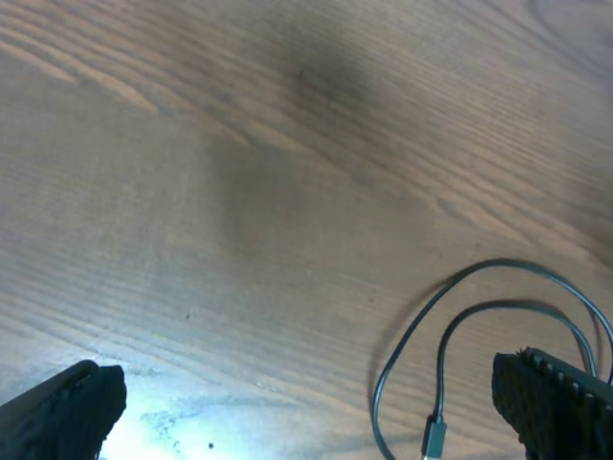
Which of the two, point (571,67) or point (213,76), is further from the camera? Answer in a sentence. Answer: For point (571,67) versus point (213,76), the deeper object is point (571,67).
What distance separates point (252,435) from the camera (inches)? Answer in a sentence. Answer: From where the picture was taken, point (252,435) is about 12 in away.
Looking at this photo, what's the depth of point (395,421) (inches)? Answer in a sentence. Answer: From where the picture was taken, point (395,421) is about 13 in away.
